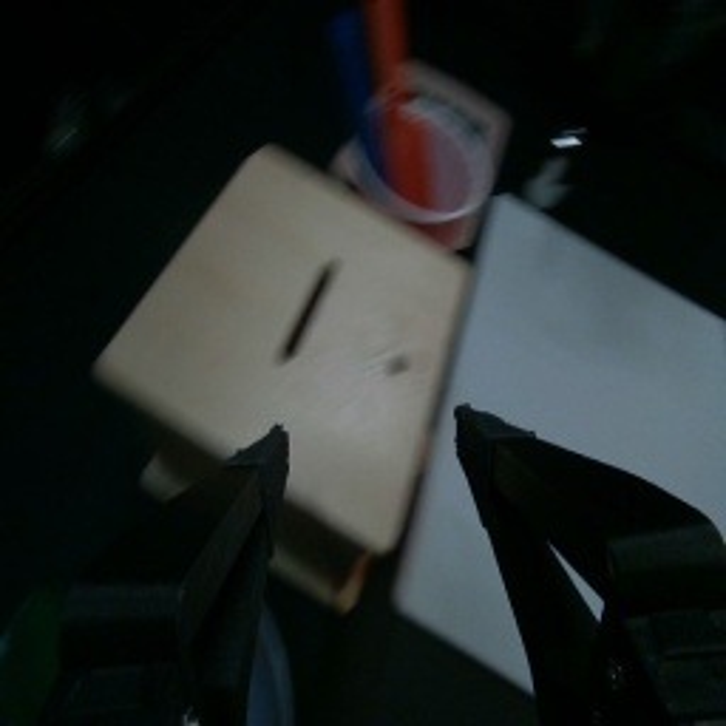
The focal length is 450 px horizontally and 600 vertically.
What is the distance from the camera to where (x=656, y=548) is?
7.3 cm

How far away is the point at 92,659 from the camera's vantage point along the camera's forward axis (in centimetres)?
6.9

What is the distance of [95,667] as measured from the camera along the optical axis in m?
0.069

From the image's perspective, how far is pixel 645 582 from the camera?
0.072 m

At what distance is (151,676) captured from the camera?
69 mm

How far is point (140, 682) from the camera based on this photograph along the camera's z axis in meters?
0.069

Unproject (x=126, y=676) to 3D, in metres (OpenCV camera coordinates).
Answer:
(-0.037, 0.036, 0.069)

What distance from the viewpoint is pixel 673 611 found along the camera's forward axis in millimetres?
72

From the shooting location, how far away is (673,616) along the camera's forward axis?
0.072 metres

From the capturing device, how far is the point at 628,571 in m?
0.072
